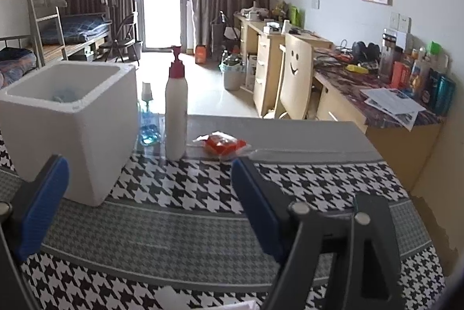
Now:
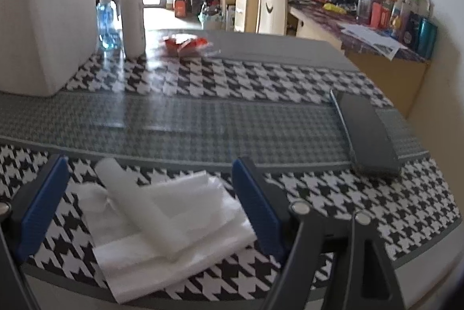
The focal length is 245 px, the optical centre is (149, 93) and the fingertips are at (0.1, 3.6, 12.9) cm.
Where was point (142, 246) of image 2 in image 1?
out of view
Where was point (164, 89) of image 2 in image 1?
[207, 204]
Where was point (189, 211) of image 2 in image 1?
out of view
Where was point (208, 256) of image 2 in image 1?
out of view
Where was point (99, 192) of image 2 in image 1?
out of view
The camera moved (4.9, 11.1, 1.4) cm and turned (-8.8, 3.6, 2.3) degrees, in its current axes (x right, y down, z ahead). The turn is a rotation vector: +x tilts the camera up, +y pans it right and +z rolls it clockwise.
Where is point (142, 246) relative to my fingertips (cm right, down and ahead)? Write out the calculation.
Match in image 1: out of view, so can't triangulate
Estimated depth ~ 14.5 cm
Right of the camera ~ -0.5 cm
Down from the camera ~ 10.5 cm
Offset = (right, down, depth) - fingertips = (-0.5, 10.5, 14.5) - (0.1, 3.6, 12.9) = (-0.6, 6.9, 1.6) cm
Would the fingertips close on that exact spot? no
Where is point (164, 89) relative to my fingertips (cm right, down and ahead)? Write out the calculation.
Match in image 1: (207, 204)
Lens distortion: too large to triangulate
Estimated depth ~ 33.0 cm
Right of the camera = (x - centre x) * depth / focal length = (164 - 149) * 33.0 / 245 = 2.0 cm
Down from the camera = (y - centre y) * depth / focal length = (89 - 93) * 33.0 / 245 = -0.5 cm
Offset = (right, down, depth) - fingertips = (2.0, -0.5, 33.0) - (0.1, 3.6, 12.9) = (1.9, -4.1, 20.1) cm
Would the fingertips close on that exact spot? no
